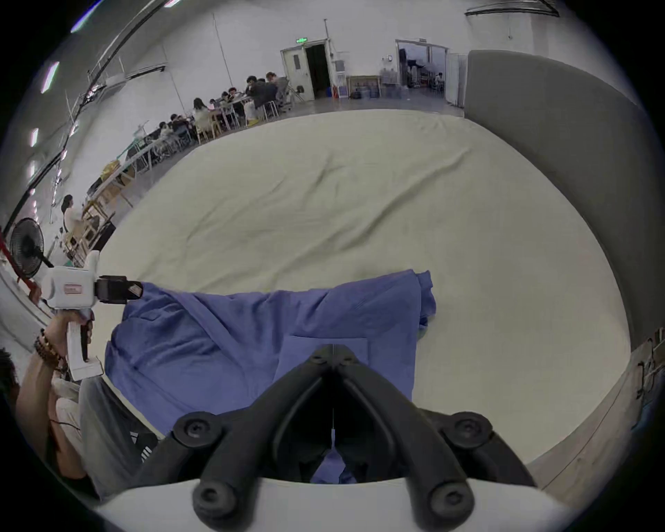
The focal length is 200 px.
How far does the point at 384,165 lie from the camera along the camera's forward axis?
43.2cm

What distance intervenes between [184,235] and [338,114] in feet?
3.311

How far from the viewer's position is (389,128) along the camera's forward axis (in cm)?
63.2

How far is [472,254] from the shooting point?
0.253 m

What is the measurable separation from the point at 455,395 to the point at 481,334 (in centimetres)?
8.0

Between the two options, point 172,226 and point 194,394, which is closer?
point 194,394

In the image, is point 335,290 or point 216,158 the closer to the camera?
point 335,290

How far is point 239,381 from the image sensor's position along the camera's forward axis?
191mm

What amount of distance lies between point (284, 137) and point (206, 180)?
37.0 centimetres

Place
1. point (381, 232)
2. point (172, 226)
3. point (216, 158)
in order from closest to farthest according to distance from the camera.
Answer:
point (381, 232) < point (172, 226) < point (216, 158)

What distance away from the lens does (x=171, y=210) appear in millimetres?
490

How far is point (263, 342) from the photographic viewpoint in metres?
0.219

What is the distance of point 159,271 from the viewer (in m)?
0.325

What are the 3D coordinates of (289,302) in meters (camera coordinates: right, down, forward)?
(-0.055, 0.046, 0.246)

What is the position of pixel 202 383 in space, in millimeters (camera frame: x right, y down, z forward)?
(-165, 149, 186)

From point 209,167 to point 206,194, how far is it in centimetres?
30.9

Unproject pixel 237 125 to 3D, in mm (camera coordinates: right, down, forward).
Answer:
(-2580, -3849, 4084)

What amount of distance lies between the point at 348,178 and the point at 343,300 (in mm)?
296

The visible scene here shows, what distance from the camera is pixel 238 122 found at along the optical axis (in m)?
3.865

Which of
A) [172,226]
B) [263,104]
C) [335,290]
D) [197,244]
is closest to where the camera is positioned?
[335,290]

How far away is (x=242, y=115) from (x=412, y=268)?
606.2cm

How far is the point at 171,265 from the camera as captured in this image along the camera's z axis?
1.080 ft

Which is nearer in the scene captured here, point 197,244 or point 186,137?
point 197,244
